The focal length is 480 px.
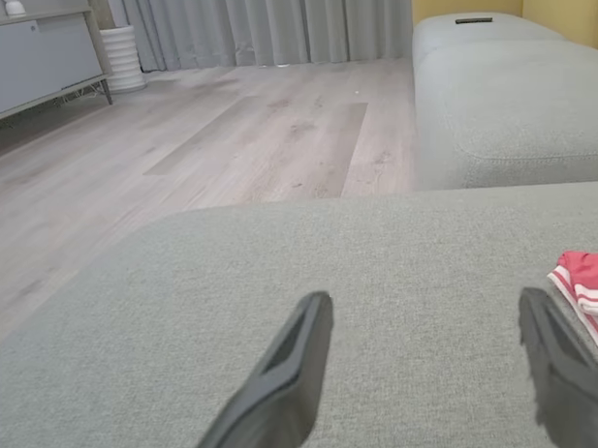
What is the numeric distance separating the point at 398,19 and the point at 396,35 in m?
0.110

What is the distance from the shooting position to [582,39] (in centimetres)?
157.3

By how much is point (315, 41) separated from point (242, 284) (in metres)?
3.760

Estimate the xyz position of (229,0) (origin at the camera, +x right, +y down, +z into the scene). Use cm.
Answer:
(-48.7, -165.2, 384.3)

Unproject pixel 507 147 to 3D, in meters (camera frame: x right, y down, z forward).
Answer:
(0.301, -0.116, 0.657)

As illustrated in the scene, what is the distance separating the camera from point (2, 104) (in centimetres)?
234.4

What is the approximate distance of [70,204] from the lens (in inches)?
67.11

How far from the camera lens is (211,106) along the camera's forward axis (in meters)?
2.788

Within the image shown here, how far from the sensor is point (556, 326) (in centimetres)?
8.0

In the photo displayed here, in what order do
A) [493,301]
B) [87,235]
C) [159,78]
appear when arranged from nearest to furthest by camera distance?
[493,301], [87,235], [159,78]

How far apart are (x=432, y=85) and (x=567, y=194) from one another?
81.3cm

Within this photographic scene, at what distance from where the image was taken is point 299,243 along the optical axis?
0.411m

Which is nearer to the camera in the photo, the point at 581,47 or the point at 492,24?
the point at 581,47

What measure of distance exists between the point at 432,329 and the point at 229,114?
241.9 cm

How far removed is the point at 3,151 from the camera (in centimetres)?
243.9

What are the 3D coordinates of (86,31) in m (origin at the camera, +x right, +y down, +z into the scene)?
(-1.100, -1.024, 2.926)

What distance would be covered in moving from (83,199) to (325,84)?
171.6 cm

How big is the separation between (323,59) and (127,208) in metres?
2.681

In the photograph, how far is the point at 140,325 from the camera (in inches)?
13.86

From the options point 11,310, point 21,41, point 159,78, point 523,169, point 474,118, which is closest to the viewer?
point 523,169

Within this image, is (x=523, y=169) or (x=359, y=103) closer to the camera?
(x=523, y=169)

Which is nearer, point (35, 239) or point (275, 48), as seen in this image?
point (35, 239)

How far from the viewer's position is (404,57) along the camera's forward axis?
3.712 meters
